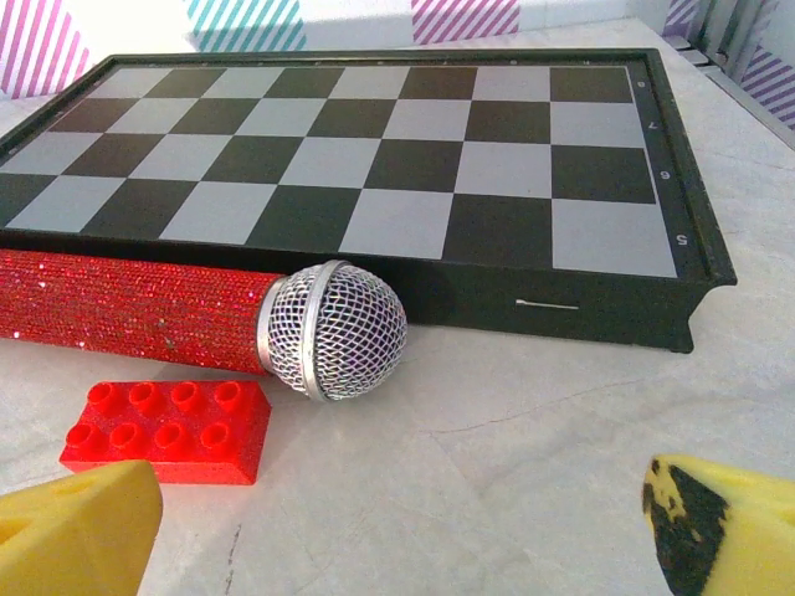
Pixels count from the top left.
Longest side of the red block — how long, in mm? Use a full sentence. In the real world, the longest dimension of the red block is about 67 mm.
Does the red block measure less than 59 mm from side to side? Yes.
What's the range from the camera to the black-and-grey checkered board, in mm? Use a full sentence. The distance from the camera to the black-and-grey checkered board is 215 mm.
